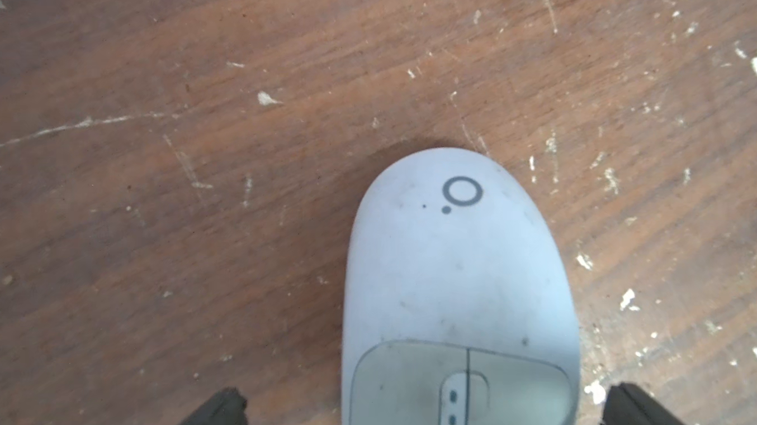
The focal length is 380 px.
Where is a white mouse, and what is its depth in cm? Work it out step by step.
Pixel: (460, 321)
Opposite edges: (342, 340), (578, 340)
Apparent span = 578 − 342 = 236 px
Real span ≈ 5.9 cm
Depth = focal length × real span / apparent span = 380 × 5.9 / 236 = 9.5 cm
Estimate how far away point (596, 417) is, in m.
0.131
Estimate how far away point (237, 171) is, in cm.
11.8
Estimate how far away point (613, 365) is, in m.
0.132
